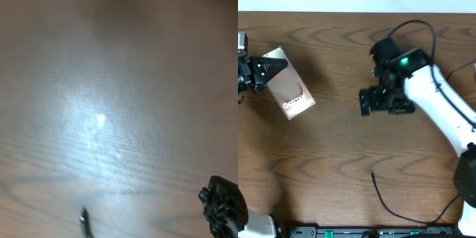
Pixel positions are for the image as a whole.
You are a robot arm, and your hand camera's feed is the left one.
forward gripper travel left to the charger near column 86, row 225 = 12cm
